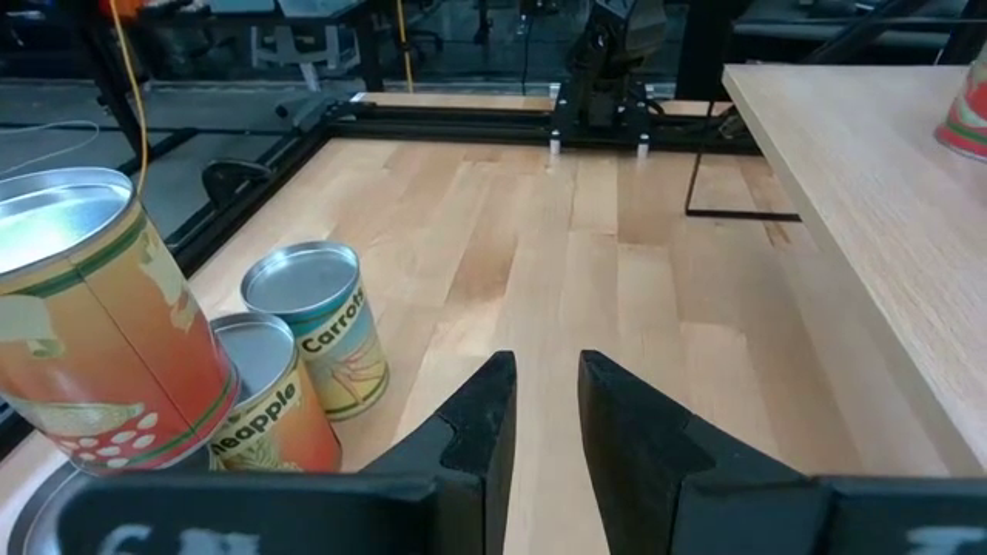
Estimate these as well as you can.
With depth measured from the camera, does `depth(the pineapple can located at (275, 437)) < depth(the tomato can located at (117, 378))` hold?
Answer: No.
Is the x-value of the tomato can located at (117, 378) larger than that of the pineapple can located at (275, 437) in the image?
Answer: No.
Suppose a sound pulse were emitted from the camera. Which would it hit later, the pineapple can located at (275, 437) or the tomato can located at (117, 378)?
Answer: The pineapple can.
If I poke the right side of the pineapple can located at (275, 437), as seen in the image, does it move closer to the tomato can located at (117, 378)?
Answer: Yes.
